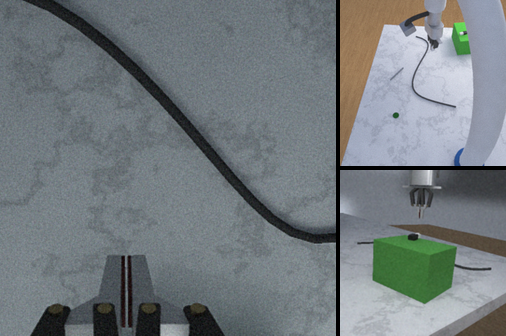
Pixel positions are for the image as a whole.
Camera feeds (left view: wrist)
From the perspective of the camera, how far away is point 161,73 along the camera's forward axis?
0.757 ft

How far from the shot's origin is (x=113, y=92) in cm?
23.0

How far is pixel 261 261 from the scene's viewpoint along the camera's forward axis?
29.2cm

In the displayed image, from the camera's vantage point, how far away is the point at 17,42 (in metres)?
0.211

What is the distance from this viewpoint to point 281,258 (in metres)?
0.293

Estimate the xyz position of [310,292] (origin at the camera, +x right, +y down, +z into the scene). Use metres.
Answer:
(0.112, 0.099, 0.309)

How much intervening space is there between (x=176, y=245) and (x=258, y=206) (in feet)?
0.211

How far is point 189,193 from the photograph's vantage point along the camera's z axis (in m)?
0.263

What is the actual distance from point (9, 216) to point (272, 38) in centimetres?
20.9

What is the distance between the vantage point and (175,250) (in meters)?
0.278

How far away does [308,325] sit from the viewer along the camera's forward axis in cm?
32.1

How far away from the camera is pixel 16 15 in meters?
0.206

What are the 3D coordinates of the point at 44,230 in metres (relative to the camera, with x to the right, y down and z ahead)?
(-0.089, 0.045, 0.256)

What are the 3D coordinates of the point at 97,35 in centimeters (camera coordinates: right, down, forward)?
(-4.1, -7.7, 21.1)
